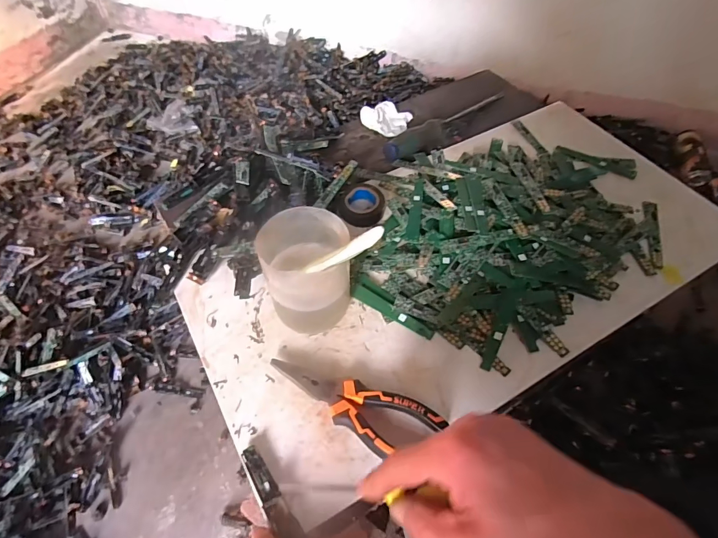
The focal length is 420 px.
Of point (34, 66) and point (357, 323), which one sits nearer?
point (357, 323)

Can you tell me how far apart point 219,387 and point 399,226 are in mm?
248

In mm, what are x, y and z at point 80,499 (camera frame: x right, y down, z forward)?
(-457, 378, 667)

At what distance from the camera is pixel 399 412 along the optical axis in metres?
0.34

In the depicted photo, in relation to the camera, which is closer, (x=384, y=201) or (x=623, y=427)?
(x=384, y=201)

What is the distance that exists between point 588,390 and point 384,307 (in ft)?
1.57

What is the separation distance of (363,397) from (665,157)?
3.687ft

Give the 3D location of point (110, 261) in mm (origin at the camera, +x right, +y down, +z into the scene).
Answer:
(-550, -17, 903)

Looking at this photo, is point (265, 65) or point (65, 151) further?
point (265, 65)

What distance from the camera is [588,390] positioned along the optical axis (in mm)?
686

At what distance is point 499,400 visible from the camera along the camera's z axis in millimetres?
373

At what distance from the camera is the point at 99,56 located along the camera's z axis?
1.36 meters

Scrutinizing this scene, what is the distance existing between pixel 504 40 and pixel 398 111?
0.73 m

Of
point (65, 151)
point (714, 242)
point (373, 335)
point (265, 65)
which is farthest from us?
point (265, 65)

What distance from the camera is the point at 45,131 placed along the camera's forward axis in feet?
3.75

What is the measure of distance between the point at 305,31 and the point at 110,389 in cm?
112.2

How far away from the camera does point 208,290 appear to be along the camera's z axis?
41.7cm

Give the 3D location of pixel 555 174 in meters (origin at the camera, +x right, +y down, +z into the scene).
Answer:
(0.236, -0.115, 0.514)

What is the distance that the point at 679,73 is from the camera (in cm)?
108.4

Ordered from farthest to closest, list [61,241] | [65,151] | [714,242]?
[65,151] > [61,241] > [714,242]

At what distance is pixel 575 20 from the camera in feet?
3.35

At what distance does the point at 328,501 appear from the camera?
31.9 cm

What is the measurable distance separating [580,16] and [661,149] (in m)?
0.38
